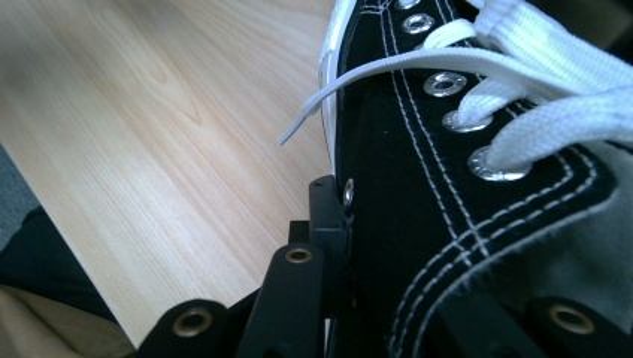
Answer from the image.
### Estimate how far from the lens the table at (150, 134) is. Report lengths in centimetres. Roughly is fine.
about 24 centimetres

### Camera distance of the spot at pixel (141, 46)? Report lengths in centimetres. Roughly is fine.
about 27 centimetres

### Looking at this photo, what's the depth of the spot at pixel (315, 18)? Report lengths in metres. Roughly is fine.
about 0.26 metres

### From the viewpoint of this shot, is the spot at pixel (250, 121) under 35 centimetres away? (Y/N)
Y

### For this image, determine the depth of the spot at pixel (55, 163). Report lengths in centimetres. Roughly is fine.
about 24 centimetres

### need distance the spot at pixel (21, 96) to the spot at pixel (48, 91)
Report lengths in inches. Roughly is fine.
about 1 inch

